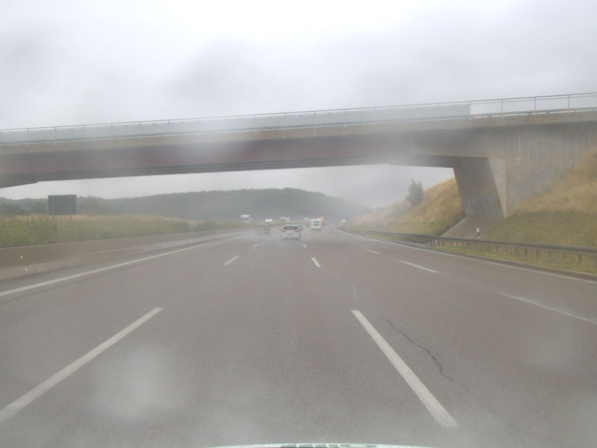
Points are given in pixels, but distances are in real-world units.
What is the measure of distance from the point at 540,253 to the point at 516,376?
74.9ft

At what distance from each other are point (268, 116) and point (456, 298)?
34.3 m

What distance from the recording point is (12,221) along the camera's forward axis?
18193 mm

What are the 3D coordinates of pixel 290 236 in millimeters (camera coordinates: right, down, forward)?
(-695, 961, 49090)

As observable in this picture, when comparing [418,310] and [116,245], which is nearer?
[418,310]

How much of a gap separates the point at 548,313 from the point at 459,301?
1.91 metres

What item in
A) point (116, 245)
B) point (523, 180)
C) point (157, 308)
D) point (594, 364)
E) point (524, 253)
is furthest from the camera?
point (523, 180)

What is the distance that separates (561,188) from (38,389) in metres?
37.9

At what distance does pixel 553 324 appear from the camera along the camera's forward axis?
9423 millimetres

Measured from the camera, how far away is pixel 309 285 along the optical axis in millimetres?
14941

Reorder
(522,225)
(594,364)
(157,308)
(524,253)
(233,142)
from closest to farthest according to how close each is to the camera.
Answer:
(594,364) < (157,308) < (524,253) < (522,225) < (233,142)

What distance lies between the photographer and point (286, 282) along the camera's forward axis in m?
15.3

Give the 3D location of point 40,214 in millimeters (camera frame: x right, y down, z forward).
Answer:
(-8790, -309, 20479)

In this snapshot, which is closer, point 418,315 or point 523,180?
point 418,315

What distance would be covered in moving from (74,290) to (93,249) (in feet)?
30.9

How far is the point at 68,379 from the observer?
5.87 m

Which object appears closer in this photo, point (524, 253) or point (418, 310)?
point (418, 310)

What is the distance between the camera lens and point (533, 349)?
7.54 m

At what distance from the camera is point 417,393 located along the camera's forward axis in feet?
17.6

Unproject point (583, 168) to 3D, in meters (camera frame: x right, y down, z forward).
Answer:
(18.68, -3.49, 39.48)

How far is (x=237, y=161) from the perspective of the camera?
4702cm

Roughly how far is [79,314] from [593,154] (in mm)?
38487

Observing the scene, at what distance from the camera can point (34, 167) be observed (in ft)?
159
